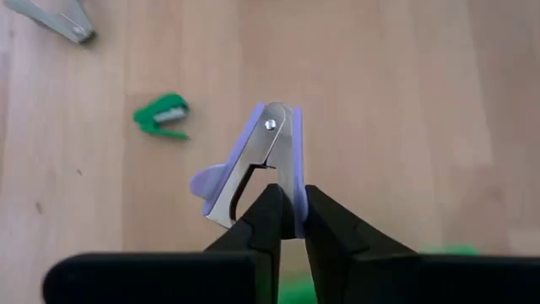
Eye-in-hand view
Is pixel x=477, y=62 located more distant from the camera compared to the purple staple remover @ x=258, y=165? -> Yes
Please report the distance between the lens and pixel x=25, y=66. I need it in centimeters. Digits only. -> 21.8
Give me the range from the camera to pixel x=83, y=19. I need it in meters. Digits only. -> 0.206
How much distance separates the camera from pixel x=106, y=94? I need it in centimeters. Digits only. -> 21.4
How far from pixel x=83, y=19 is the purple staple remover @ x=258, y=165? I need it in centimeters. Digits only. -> 19.8
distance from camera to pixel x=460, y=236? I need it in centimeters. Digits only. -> 19.6
